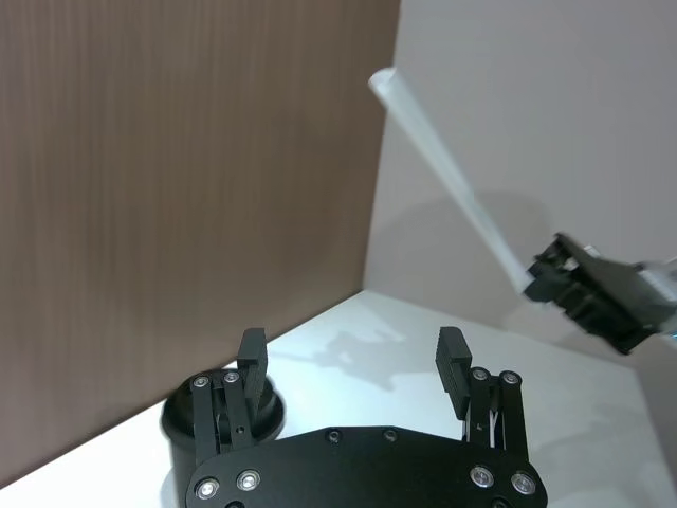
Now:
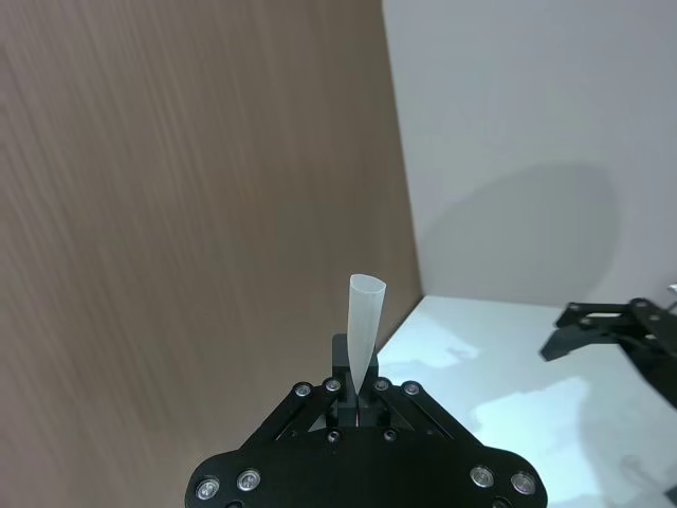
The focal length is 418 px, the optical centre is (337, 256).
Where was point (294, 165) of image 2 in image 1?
[291, 107]
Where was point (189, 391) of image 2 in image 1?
[140, 260]
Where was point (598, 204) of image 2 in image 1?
[533, 236]
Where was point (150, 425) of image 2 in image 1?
[95, 273]
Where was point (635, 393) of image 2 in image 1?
[529, 392]
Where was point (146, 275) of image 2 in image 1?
[139, 129]
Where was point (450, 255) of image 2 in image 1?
[396, 255]
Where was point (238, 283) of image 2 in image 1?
[214, 184]
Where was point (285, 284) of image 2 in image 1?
[252, 208]
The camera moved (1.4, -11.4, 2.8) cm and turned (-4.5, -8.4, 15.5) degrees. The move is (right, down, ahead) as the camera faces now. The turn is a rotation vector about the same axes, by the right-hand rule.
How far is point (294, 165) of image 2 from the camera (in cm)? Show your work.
Match in image 1: (291, 107)
Lens distortion: small
With the camera's turn undone = (291, 107) rotated by (4.5, 8.4, -15.5) degrees = (308, 81)
Shift in y = 81 − 165 = -84 px
Pixels from centre = 81 − 256 = -175 px
Depth = (focal length × move down − pixels from centre × move ahead) ÷ shift = (418 × (-11.4) − (-175) × 2.8) ÷ (-84) = (-4765.2 − (-490)) ÷ (-84) = -4275.2 ÷ (-84) = 50.9 cm
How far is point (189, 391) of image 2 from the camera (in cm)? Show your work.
Match in image 1: (140, 260)
Lens distortion: small
With the camera's turn undone = (140, 260) rotated by (4.5, 8.4, -15.5) degrees = (214, 270)
Shift in y = 270 − 391 = -121 px
Pixels from centre = 270 − 256 = 14 px
Depth = (focal length × move down − pixels from centre × move ahead) ÷ shift = (418 × (-11.4) − 14 × 2.8) ÷ (-121) = (-4765.2 − 39.2) ÷ (-121) = -4804.4 ÷ (-121) = 39.7 cm
